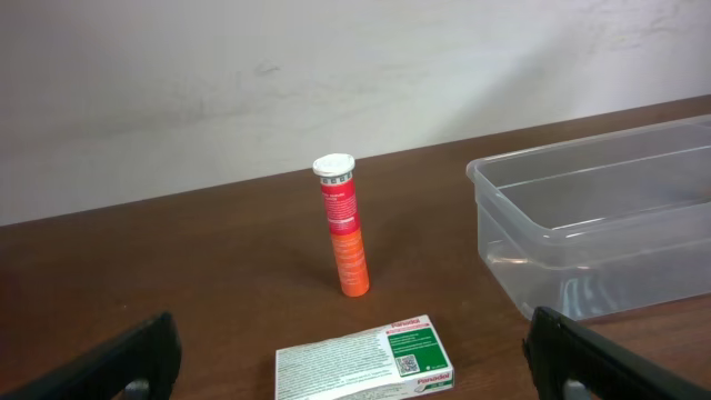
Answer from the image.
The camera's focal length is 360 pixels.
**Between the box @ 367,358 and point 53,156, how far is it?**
About 615 mm apart.

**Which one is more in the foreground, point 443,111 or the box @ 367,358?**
The box @ 367,358, I think.

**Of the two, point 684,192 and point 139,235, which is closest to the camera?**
Going with point 684,192.

